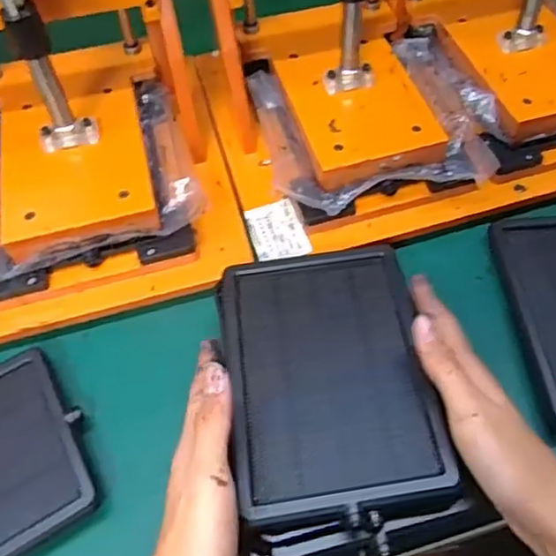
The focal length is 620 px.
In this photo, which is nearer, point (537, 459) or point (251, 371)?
point (537, 459)

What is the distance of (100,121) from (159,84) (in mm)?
75

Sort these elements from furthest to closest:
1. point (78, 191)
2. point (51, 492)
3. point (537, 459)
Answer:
point (78, 191) > point (51, 492) > point (537, 459)

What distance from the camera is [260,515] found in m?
0.334

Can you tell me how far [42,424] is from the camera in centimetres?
41.5

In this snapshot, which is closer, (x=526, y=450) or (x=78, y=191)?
(x=526, y=450)

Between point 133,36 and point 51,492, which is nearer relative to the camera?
point 51,492

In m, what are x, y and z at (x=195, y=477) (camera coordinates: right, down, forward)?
(-0.037, 0.090, 0.301)

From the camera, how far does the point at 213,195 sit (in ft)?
1.626

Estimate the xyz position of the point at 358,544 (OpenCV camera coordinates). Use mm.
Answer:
(44, 140, 349)

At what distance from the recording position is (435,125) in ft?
1.522

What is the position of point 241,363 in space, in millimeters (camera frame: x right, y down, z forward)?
(-21, 49, 381)

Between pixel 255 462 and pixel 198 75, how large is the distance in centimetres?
37.2

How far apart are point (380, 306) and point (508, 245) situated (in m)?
0.126

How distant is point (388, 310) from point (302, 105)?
0.617 feet

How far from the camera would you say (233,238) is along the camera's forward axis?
0.473 m

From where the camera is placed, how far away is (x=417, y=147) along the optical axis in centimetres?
46.0

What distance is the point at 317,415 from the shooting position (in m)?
0.362

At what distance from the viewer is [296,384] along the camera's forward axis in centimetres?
37.3

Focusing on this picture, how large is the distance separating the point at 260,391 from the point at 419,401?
0.297ft

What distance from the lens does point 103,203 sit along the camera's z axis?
44.4 cm

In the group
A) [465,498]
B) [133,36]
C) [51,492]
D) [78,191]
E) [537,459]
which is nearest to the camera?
[537,459]

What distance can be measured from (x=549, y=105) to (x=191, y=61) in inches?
12.89
